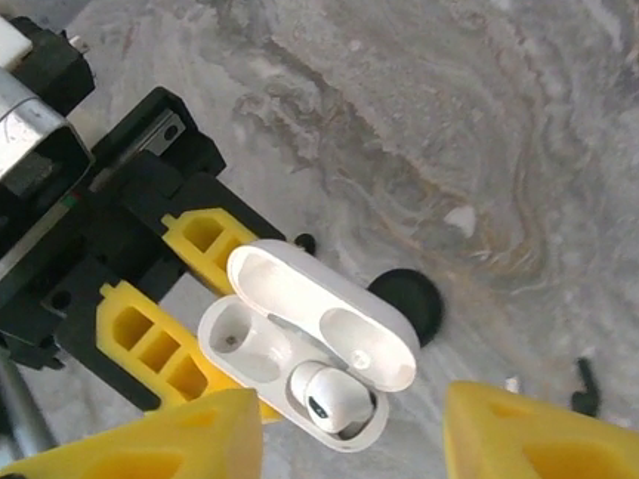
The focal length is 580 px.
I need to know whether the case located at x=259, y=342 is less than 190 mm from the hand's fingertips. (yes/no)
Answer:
yes
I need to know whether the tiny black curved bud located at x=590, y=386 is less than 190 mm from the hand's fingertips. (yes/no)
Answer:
no
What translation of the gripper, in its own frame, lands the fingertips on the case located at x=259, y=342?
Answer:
27 mm left, 41 mm down, 65 mm forward
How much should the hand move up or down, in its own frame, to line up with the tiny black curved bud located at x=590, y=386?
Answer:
143 mm down
